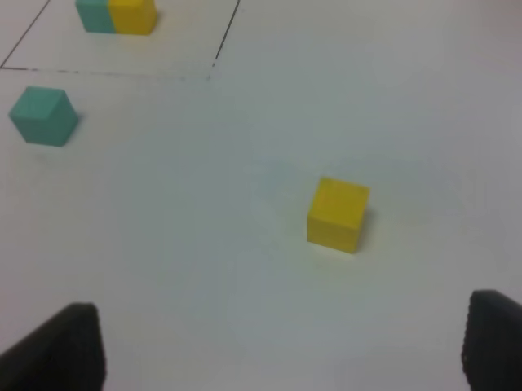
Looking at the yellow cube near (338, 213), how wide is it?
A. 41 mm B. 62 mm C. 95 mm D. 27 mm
A. 41 mm
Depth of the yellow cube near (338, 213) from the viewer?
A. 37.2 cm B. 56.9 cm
A. 37.2 cm
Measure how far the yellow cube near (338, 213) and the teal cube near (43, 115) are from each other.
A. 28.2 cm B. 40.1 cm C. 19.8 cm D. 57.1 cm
A. 28.2 cm
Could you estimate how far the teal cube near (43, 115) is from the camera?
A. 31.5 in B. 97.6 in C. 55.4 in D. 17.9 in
D. 17.9 in
